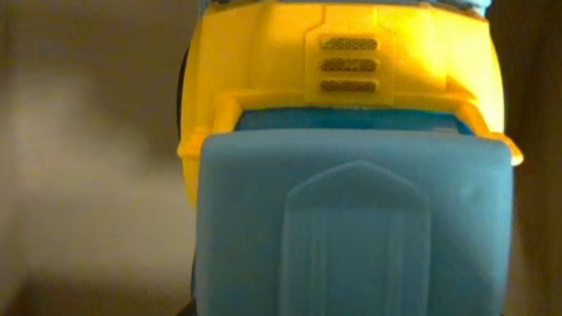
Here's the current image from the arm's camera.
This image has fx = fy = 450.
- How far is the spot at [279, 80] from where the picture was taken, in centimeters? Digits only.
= 7.6
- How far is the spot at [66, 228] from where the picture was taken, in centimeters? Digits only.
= 18.1
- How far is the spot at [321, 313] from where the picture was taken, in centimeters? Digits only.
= 6.0
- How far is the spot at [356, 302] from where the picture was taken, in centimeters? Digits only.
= 5.9
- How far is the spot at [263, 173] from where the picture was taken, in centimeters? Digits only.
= 6.1
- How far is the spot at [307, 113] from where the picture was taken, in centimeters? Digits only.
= 7.6
